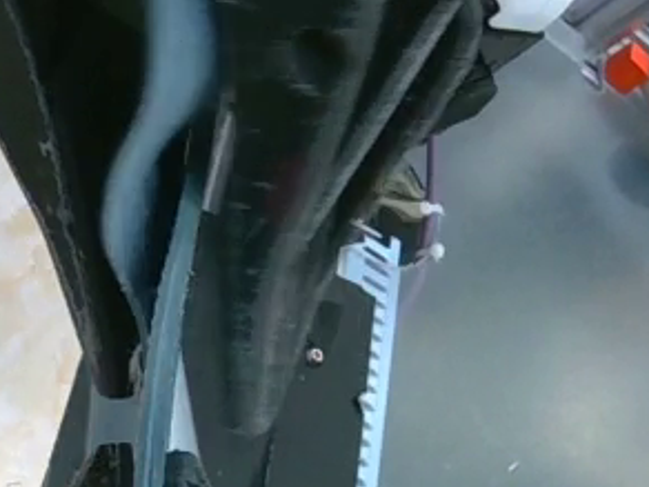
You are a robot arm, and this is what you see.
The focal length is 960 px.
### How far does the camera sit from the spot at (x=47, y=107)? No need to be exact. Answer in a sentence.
Relative to the camera, the spot at (x=47, y=107) sits at a depth of 13 centimeters.

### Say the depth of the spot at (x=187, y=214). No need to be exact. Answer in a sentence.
Measured from the camera, the spot at (x=187, y=214) is 14 centimeters away.

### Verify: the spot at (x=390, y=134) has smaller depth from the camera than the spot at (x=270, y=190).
No.

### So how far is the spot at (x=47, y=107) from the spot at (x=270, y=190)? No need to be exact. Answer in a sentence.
In the real scene, the spot at (x=47, y=107) and the spot at (x=270, y=190) are separated by 3 centimeters, point to point.

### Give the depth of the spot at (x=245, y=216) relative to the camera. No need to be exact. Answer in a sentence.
The spot at (x=245, y=216) appears at a camera distance of 14 centimeters.

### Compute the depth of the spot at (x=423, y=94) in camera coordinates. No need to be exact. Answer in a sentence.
In camera coordinates, the spot at (x=423, y=94) has a depth of 17 centimeters.

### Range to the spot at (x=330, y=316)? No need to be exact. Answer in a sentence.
The estimated depth of the spot at (x=330, y=316) from the camera is 51 centimeters.

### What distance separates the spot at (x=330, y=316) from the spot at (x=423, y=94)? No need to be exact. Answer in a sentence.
Taking depth into account, the spot at (x=330, y=316) and the spot at (x=423, y=94) are 34 centimeters apart.

